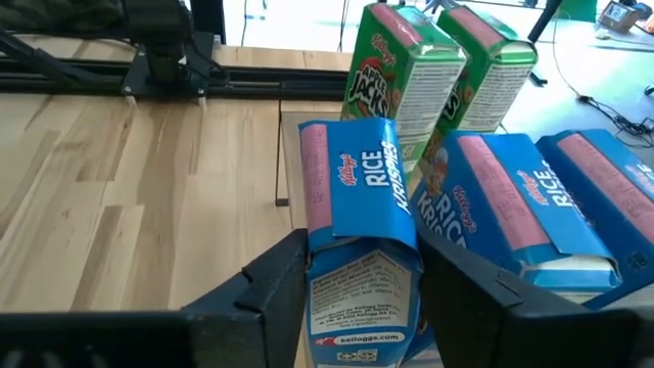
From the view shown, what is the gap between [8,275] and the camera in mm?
329

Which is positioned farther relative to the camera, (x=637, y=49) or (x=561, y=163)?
(x=637, y=49)

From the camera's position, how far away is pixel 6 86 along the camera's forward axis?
0.493 metres

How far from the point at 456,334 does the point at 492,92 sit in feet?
0.659

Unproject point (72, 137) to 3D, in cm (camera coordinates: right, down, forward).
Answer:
(-36.6, -6.6, 45.9)

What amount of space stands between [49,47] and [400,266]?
764 millimetres

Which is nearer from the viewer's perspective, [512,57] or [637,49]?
[512,57]

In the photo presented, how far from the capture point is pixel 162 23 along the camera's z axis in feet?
1.462

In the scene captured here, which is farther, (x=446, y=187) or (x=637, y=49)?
(x=637, y=49)

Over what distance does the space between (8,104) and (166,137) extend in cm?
23.2

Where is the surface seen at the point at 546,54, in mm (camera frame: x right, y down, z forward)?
(2019, -1238, 3124)

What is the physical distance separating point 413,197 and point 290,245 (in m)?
0.101

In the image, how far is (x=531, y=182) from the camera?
0.407 ft

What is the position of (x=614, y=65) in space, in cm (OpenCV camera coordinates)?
(272.6, -115.5, 318.8)

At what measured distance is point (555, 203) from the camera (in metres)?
0.117

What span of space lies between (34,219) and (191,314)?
46.5cm

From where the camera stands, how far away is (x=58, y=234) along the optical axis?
36.5 cm

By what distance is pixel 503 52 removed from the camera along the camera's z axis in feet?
0.689

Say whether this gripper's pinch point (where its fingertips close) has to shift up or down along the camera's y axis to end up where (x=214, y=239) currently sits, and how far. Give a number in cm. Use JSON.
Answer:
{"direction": "down", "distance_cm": 4.6}

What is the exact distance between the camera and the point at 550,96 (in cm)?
258.5

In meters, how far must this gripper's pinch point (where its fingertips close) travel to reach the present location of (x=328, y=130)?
0.044

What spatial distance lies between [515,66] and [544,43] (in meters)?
3.930

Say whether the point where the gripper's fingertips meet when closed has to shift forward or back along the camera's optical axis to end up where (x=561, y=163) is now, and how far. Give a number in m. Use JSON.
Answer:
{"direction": "forward", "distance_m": 0.038}

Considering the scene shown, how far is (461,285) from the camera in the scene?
7.2 centimetres

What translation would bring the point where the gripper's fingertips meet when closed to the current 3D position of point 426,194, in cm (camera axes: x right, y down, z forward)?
(3.5, -1.4, 5.4)

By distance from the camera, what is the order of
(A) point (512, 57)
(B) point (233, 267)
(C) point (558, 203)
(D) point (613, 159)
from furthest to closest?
(B) point (233, 267)
(A) point (512, 57)
(D) point (613, 159)
(C) point (558, 203)

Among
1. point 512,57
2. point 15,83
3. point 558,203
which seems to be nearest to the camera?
point 558,203
